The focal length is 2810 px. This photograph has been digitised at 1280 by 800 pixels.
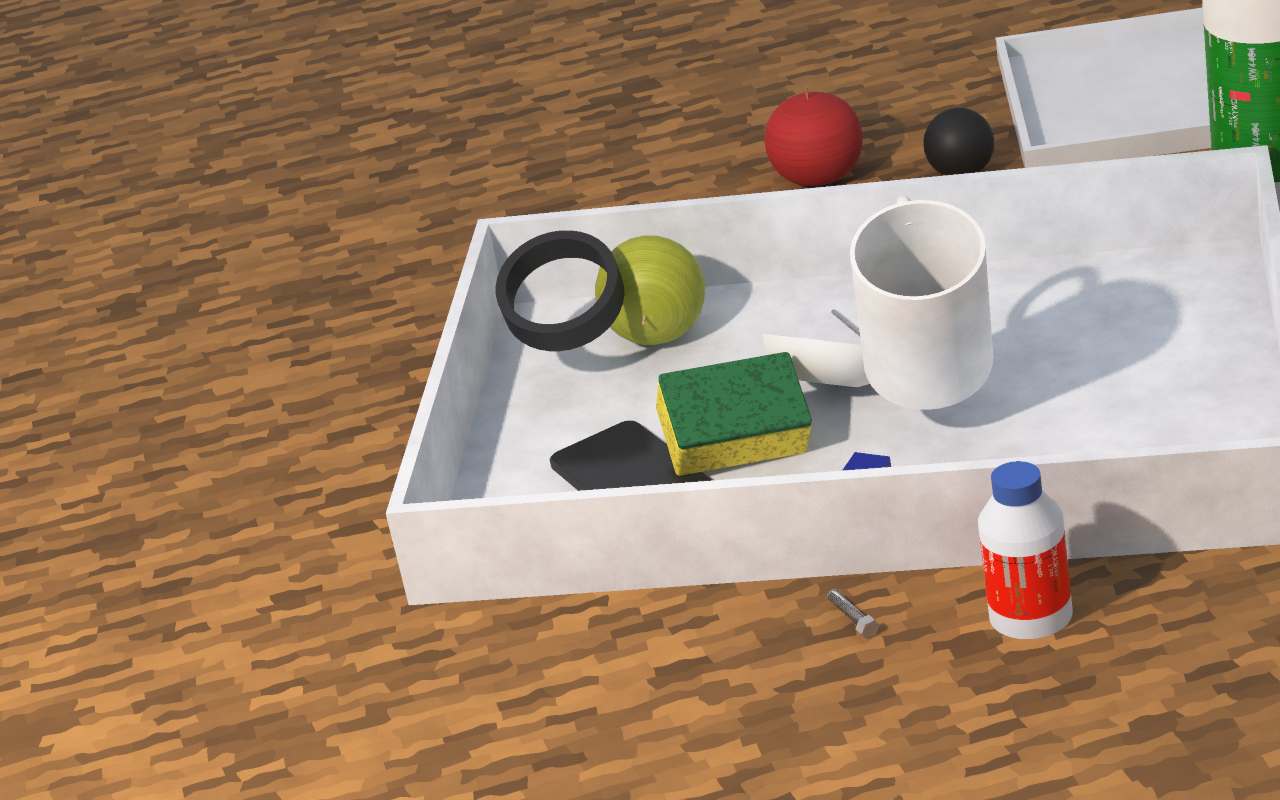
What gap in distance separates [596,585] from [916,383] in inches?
10.08

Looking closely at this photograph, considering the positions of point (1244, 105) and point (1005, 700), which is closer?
point (1005, 700)

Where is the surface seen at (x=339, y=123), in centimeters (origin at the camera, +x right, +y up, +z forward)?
(-27.2, 25.1, 255.1)

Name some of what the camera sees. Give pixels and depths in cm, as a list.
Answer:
- sponge [733,413]: 192.9 cm
- mug [927,330]: 185.5 cm

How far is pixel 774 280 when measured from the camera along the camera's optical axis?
2.173 meters

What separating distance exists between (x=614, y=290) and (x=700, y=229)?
0.144 m

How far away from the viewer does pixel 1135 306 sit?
2.054 m

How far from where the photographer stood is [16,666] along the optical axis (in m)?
1.899

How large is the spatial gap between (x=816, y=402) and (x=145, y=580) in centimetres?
49.0

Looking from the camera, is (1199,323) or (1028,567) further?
(1199,323)

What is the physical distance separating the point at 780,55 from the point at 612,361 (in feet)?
1.710

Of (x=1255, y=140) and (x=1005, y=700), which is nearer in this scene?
(x=1005, y=700)

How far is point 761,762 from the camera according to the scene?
1.686 meters

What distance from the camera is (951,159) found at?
2.239 meters

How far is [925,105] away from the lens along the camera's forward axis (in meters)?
2.392

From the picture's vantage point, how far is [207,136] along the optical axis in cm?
257.4

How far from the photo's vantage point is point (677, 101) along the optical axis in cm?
247.7

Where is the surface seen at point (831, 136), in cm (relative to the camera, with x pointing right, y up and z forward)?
(15.3, 21.1, 225.3)
